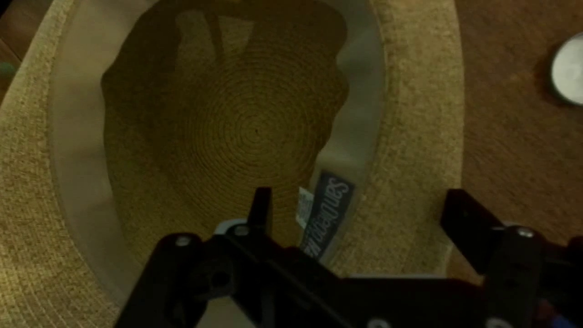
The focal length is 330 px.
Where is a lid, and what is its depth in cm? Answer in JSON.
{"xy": [569, 70], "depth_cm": 20.3}
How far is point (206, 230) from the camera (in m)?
0.254
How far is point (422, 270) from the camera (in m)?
0.140
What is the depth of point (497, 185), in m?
0.222
